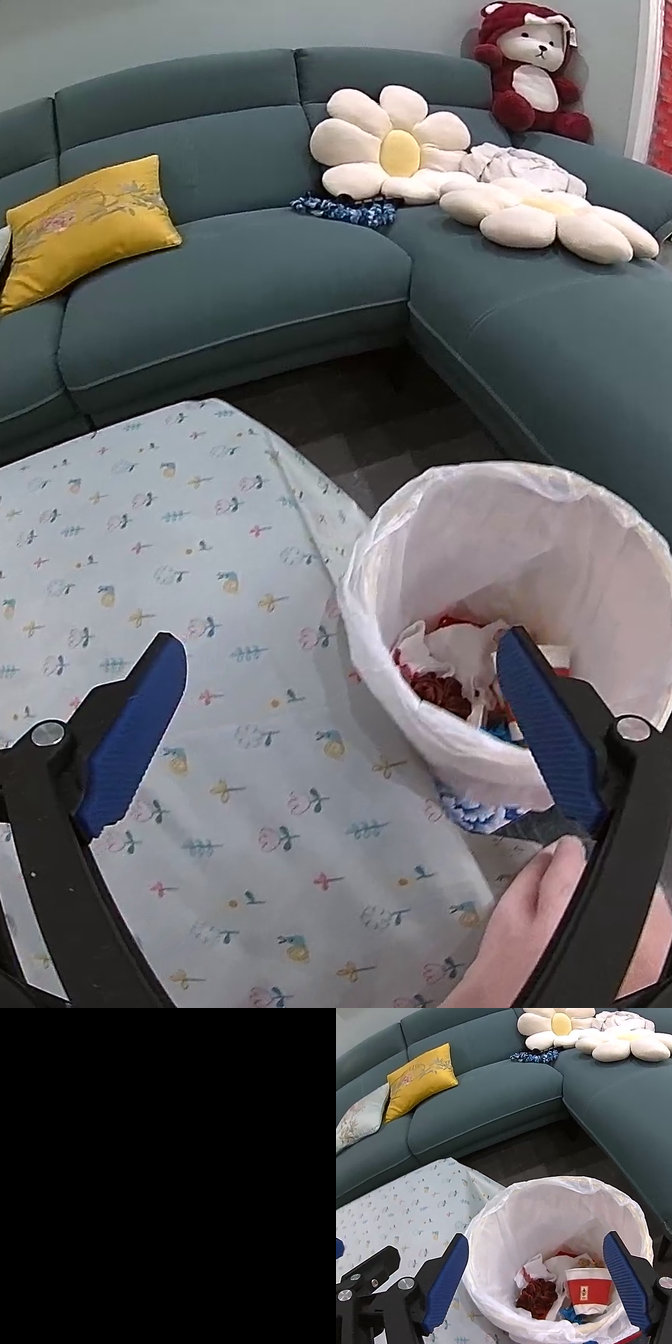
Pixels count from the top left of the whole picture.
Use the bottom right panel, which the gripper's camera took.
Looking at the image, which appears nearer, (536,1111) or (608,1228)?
(608,1228)

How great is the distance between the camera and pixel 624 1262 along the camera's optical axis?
0.087m

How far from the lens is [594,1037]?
83.4 cm

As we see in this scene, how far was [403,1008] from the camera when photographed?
3.800ft

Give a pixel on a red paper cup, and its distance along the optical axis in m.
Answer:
(588, 1291), 0.351 m

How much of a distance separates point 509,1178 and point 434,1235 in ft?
2.418

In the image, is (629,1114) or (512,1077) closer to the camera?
(629,1114)

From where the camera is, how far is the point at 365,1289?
0.337 feet

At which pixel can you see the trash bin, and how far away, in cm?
[559, 1263], 44.6 cm

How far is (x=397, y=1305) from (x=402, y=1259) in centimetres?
36.2

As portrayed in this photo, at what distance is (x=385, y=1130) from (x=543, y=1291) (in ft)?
3.223

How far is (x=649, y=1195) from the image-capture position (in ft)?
1.469

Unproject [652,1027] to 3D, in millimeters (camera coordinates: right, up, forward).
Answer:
(814, 873, 913)

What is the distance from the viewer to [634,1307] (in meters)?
0.071

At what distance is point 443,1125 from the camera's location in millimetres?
901

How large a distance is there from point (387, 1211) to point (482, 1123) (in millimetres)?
540

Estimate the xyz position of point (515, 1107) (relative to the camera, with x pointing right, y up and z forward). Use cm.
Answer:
(4.4, 27.5, 89.9)

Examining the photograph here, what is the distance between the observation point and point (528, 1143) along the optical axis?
1235 millimetres

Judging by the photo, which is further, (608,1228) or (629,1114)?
(629,1114)
